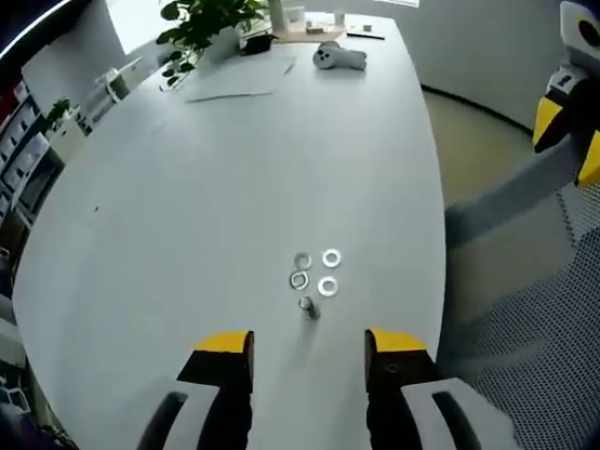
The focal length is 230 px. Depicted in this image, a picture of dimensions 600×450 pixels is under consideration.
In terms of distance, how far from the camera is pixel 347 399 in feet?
0.520

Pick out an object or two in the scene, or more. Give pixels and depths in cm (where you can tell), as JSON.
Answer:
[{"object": "potted plant", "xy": [203, 5]}, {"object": "short threaded stud", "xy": [308, 306], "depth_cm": 15.5}, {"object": "white table", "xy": [216, 184], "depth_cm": 30.2}, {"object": "white controller", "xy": [335, 57], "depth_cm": 43.9}]

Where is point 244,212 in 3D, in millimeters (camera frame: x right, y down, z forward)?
(-67, -15, 272)

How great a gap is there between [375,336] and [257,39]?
890 mm

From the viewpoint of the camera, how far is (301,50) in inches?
22.93

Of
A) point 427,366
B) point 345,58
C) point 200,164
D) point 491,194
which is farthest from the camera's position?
point 345,58

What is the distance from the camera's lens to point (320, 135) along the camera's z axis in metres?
0.329

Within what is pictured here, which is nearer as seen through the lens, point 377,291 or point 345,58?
point 377,291

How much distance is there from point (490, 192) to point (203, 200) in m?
0.360

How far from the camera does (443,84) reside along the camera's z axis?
1.540 metres

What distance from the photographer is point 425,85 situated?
1642mm

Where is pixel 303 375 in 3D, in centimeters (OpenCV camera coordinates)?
(0.2, 13.7, 17.5)

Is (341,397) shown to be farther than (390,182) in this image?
No

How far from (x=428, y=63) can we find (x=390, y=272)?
2.220 meters

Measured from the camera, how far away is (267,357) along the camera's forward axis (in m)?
0.187

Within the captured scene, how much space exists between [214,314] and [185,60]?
0.754 metres

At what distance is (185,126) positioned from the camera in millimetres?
408

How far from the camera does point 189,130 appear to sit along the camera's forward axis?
393mm
